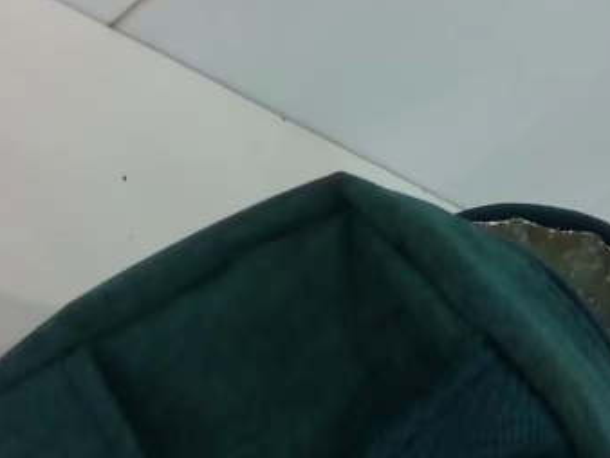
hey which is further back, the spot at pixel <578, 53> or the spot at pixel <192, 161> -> the spot at pixel <578, 53>
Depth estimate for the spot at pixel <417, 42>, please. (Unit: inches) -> 20.2 in
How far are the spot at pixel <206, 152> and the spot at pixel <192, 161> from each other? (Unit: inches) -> 0.6 in
